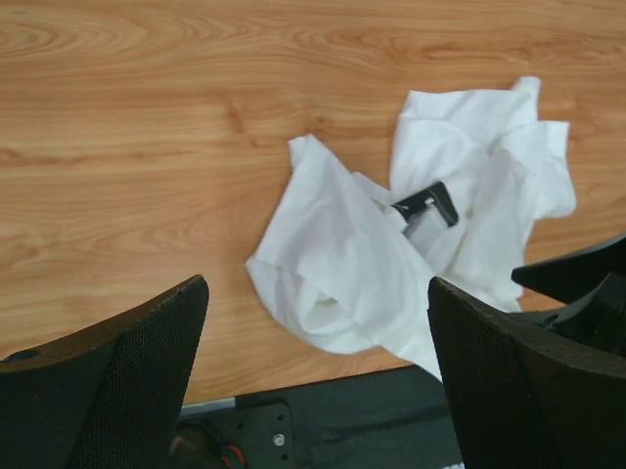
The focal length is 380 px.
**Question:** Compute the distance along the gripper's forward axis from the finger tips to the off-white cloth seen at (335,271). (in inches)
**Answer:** 5.2 in

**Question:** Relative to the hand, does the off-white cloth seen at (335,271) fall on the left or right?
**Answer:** right

